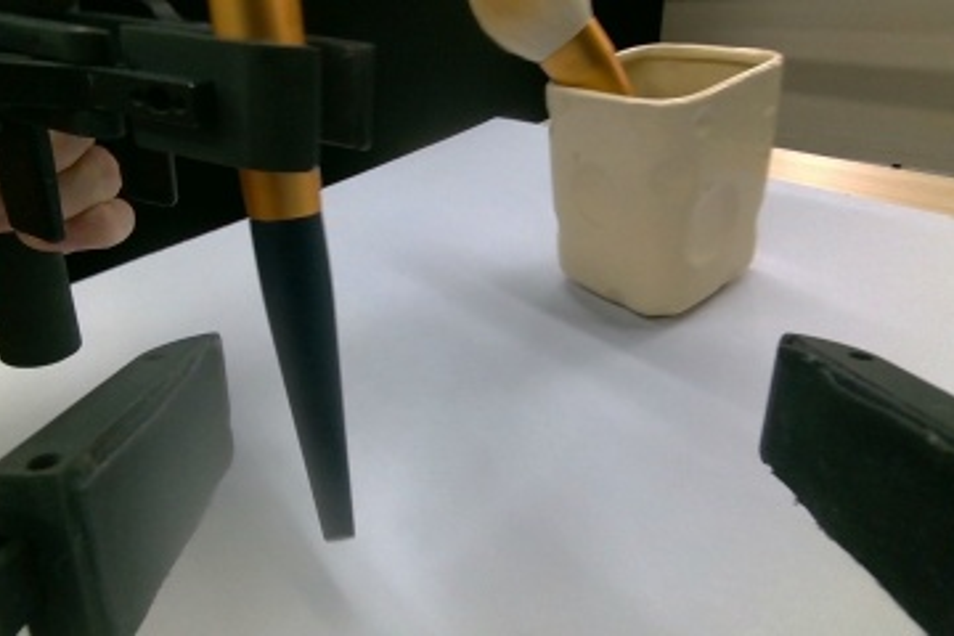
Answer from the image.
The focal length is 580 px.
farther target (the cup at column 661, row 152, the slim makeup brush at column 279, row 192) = the cup
